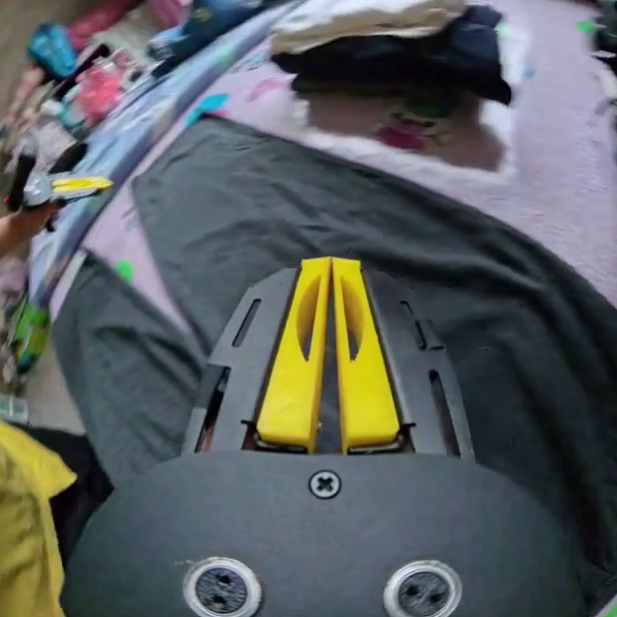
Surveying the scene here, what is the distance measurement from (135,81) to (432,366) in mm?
1991

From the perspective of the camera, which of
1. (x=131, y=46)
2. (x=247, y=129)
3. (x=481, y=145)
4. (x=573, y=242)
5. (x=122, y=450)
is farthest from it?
(x=131, y=46)

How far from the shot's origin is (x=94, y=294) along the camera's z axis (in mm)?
522

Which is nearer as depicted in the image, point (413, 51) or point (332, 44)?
point (413, 51)

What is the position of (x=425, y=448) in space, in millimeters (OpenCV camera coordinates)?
(26, 33, 58)

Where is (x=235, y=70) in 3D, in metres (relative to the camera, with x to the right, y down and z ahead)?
(-0.234, -0.706, 0.638)

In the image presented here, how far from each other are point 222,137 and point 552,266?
2.012 feet

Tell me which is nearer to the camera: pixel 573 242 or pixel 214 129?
pixel 573 242

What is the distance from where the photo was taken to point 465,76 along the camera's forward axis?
22.2 centimetres

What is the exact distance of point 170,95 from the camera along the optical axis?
26.04 inches

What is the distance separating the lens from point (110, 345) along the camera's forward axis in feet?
1.45

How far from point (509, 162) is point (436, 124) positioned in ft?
0.40

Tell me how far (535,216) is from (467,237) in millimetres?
89

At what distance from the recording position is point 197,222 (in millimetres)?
439

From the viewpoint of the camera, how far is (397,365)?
0.247ft

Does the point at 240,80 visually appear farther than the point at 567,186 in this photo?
Yes

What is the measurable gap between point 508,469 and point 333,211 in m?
0.34

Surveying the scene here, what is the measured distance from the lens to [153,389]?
1.213ft

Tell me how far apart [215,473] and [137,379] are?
1.401 ft

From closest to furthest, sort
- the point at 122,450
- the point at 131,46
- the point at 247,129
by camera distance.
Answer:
the point at 122,450
the point at 247,129
the point at 131,46

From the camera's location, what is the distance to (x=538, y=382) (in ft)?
0.64

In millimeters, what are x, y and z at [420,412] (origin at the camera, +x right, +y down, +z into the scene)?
(27, 26, 65)

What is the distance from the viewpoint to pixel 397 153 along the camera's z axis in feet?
1.07
